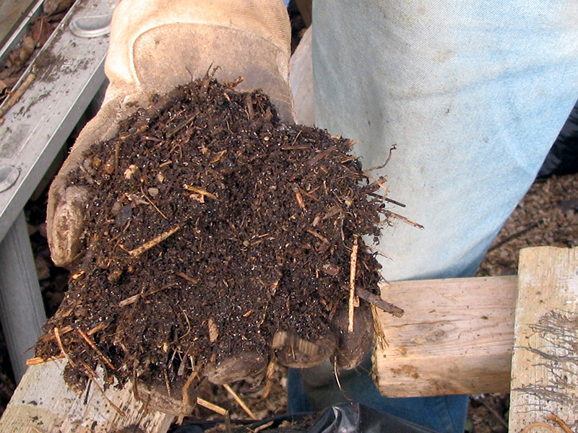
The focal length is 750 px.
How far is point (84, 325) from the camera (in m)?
0.442
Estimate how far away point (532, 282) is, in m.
0.490
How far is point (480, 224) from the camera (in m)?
0.617
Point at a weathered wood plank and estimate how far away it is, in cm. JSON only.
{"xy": [447, 337], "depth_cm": 50.1}
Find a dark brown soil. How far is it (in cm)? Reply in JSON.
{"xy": [210, 238], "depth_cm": 45.2}
